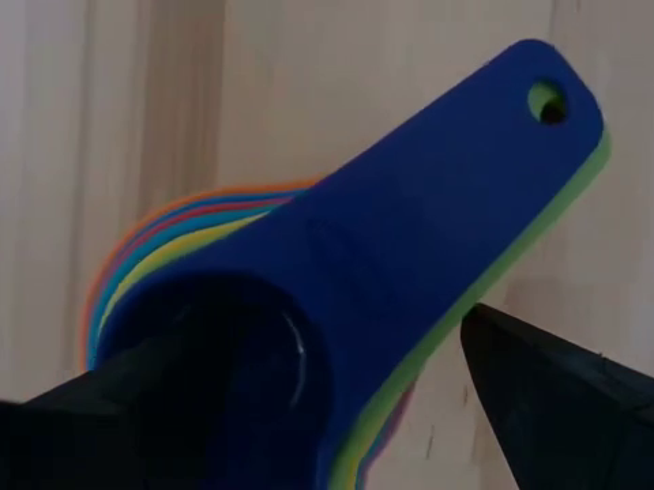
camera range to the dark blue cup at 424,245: 89 mm
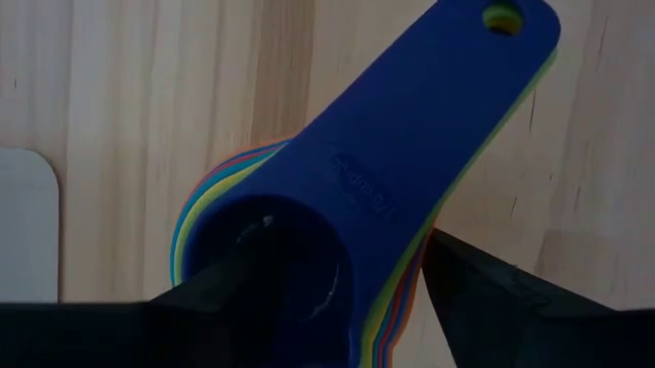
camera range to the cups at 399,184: 80 mm
